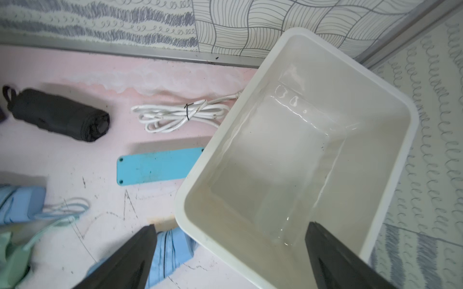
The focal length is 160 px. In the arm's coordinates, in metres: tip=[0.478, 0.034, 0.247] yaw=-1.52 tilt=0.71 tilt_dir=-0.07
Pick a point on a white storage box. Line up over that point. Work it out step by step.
White storage box: pixel (302, 157)
Going straight down, the gripper lands at: (218, 199)
Error right in the picture ≈ 0.179 m
Error up in the picture ≈ 0.080 m
Picture right, in the arm's axes = (cos(yaw), sin(yaw)) = (cos(-1.52), sin(-1.52)) = (0.051, -0.999)
Picture up, in the arm's axes = (-sin(yaw), cos(yaw)) = (0.999, 0.051)
Move = error right × picture right + error up × picture up = 0.179 × (0.051, -0.999) + 0.080 × (0.999, 0.051) = (0.089, -0.175) m
New position = tip + move = (0.478, 0.034) + (0.089, -0.175) = (0.567, -0.141) m
Distance to move = √(0.089² + (-0.175)²) = 0.196 m
Lined up before the move (within 0.02 m)? 0.196 ≥ 0.02, so no
